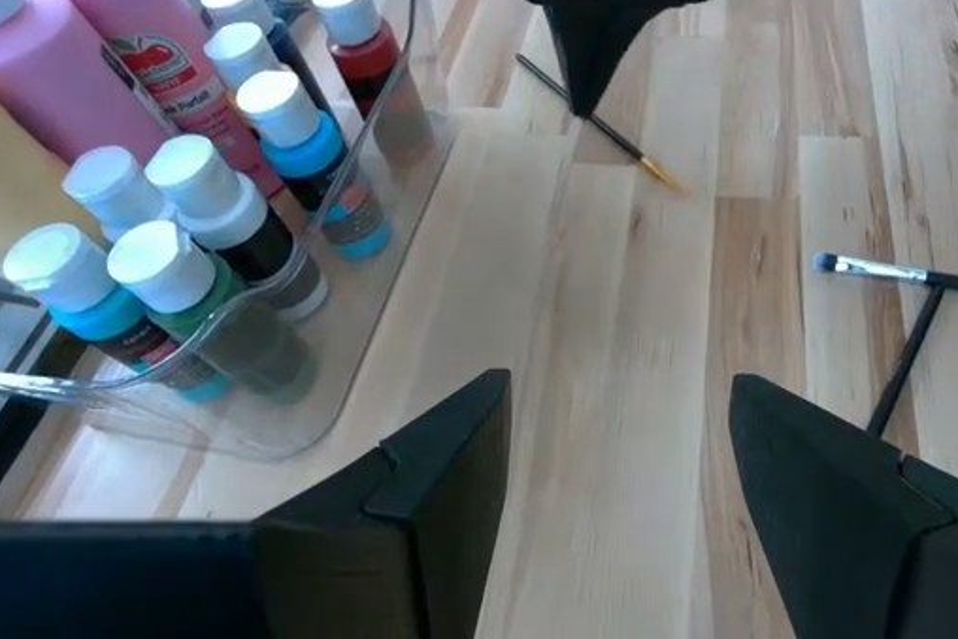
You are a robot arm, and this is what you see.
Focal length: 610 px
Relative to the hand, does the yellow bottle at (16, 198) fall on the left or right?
left
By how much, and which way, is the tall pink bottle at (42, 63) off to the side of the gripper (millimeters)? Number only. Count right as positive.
-209
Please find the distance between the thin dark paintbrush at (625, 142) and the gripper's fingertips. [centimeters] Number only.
27.0
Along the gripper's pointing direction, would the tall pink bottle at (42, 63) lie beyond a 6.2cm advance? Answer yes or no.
Yes.
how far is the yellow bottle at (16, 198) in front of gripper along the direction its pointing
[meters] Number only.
0.127
